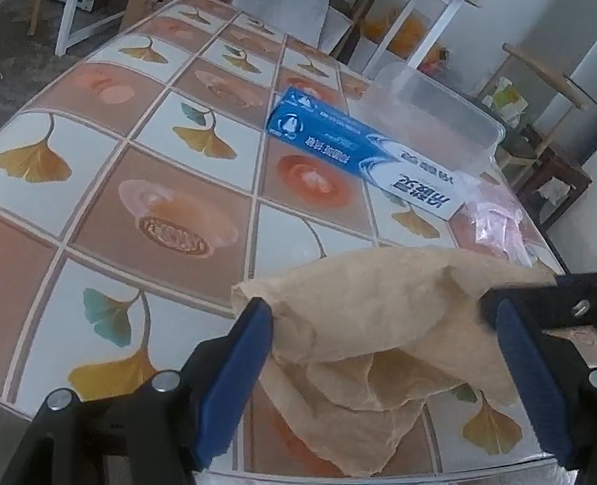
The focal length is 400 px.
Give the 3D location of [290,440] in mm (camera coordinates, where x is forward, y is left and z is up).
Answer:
(164, 7, -89)

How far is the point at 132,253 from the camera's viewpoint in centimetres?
19.6

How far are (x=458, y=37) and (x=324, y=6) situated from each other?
1.176 meters

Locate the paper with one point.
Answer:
(379,329)

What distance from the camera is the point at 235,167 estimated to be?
0.955 ft

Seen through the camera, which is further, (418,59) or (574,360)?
(418,59)

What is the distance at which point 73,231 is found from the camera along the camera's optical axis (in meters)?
0.184

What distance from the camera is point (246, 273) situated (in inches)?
8.88

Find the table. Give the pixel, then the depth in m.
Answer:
[82, 206], 0.196 m

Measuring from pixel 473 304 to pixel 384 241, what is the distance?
0.537ft

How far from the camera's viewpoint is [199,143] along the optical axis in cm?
29.0

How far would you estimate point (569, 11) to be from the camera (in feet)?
5.353

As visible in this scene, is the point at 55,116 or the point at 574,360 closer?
the point at 574,360

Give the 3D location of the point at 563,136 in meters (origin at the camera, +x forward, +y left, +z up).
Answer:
(1.827, -1.487, 0.590)

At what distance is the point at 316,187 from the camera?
12.81 inches

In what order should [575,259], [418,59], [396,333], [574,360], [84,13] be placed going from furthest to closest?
[575,259] → [84,13] → [418,59] → [396,333] → [574,360]

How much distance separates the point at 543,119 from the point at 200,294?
2.182 m

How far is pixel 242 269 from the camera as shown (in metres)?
0.226

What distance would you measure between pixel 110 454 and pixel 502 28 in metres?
2.736
